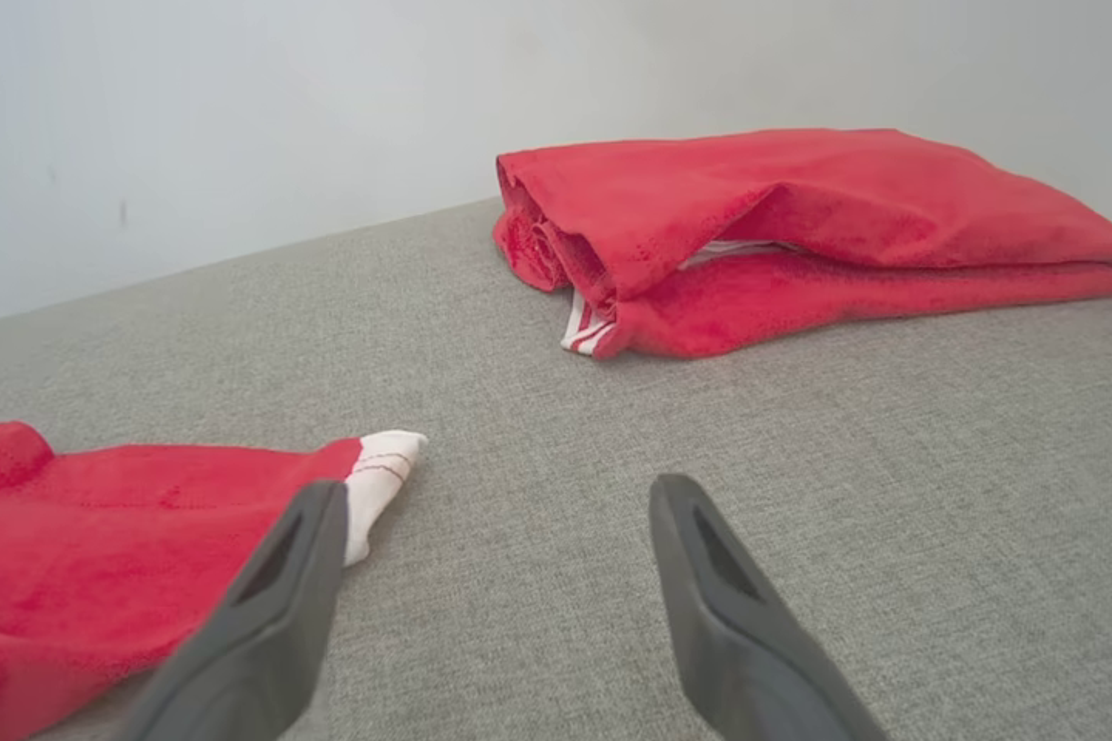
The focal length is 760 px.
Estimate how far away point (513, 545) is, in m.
0.204
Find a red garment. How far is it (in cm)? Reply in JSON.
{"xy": [726, 241], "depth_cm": 27.3}
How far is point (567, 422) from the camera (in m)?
0.240
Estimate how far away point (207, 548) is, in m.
0.205
